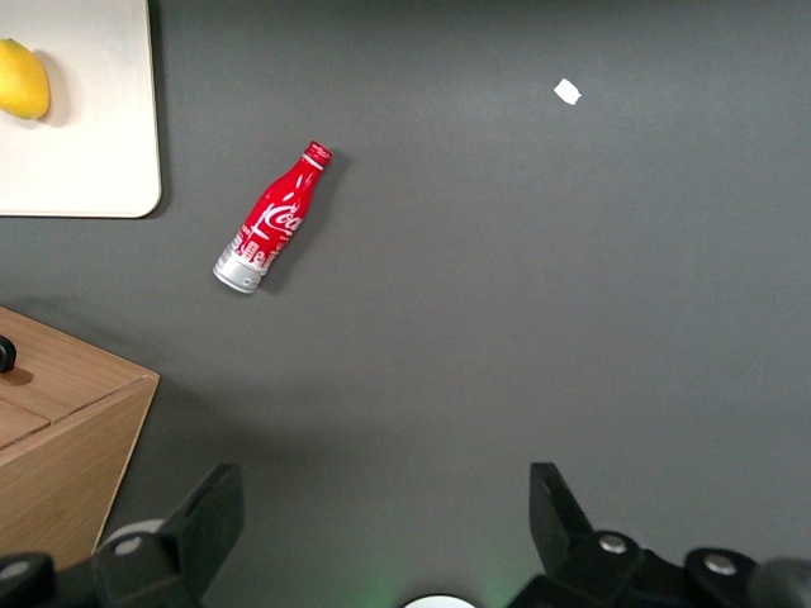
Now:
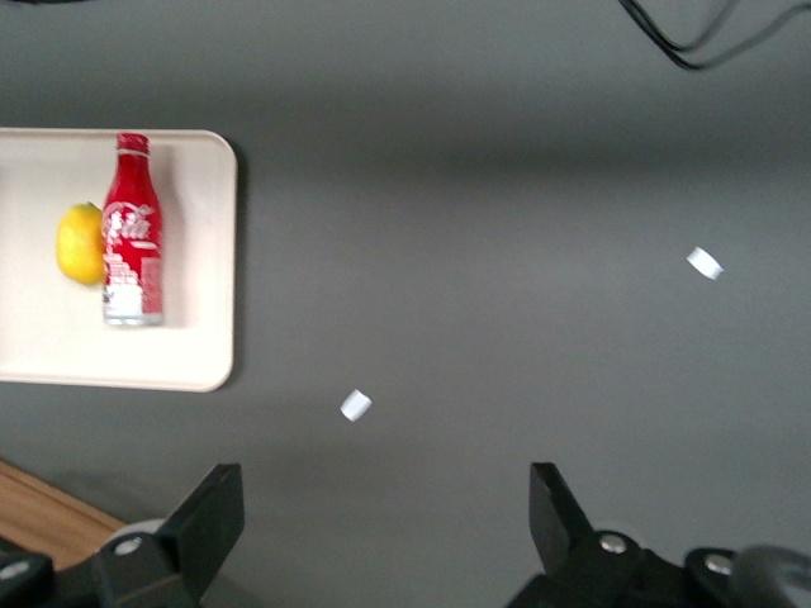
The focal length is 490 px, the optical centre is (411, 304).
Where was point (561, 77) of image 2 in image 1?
out of view
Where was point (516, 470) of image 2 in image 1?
[410, 276]
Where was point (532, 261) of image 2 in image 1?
[418, 92]
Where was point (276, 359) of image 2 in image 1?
[200, 187]
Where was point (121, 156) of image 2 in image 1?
out of view
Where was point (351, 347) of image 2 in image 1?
[265, 174]
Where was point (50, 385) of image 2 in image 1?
out of view
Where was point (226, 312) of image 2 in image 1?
[152, 145]
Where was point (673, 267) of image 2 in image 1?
[540, 95]
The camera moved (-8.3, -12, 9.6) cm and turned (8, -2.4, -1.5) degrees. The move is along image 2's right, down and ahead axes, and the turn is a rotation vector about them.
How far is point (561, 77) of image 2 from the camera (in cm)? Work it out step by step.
Same point in image 1: out of view, so can't triangulate
Depth: about 48.7 cm
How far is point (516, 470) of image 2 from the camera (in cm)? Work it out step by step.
Same point in image 1: (410, 276)
Lens distortion: small
Without the rotation = (410, 276) rotated by (-8, 2.4, 1.5) degrees = (430, 345)
Parallax in y = 345 - 470 = -125 px
Pixels from centre = 345 - 304 = 41 px
Depth = (focal length * move down - pixels from centre * move ahead) / parallax = (490 * (-12) - 41 * 9.6) / (-125) = (-5880 - 393.6) / (-125) = -6273.6 / (-125) = 50.2 cm
